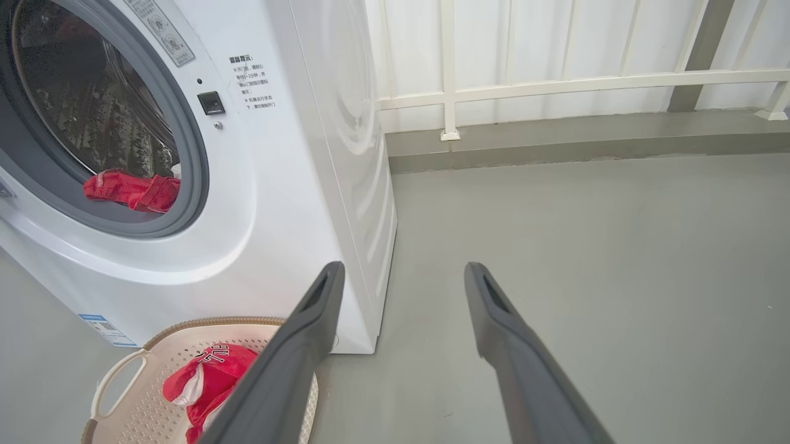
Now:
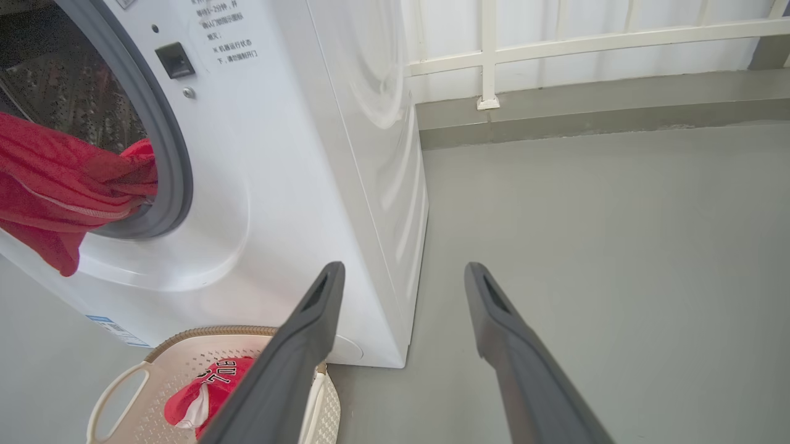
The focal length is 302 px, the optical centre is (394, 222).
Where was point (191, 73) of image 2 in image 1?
[222, 112]
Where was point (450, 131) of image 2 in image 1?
[418, 158]
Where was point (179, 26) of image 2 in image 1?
[220, 81]
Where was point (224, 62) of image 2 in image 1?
[251, 108]
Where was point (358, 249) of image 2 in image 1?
[337, 244]
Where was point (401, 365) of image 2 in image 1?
[371, 351]
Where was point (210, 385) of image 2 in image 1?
[205, 364]
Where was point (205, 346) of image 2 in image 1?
[198, 337]
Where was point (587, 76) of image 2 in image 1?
[534, 115]
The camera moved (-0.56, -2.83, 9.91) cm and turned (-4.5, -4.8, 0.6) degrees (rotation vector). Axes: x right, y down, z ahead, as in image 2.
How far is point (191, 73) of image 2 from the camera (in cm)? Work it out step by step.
In image 1: (222, 112)
Lens distortion: small
With the camera's turn undone = (222, 112) rotated by (4.5, 4.8, -0.6) degrees = (248, 91)
Disparity in x = 248 - 191 = 57 px
Pixels from centre = 248 - 394 = -146 px
Depth = (focal length · move right - pixels from centre · move ahead) / disparity = (302 · (-0.56) - (-146) · 9.91) / 57 = (-169.12 - (-1446.86)) / 57 = 1277.74 / 57 = 22.4 cm
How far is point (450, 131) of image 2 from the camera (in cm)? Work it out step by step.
In image 1: (418, 158)
Lens distortion: small
With the camera's turn undone = (418, 158) rotated by (4.5, 4.8, -0.6) degrees = (444, 132)
Disparity in x = 444 - 450 = -6 px, too small to triangulate
Estimated depth ≈ 95.3 cm
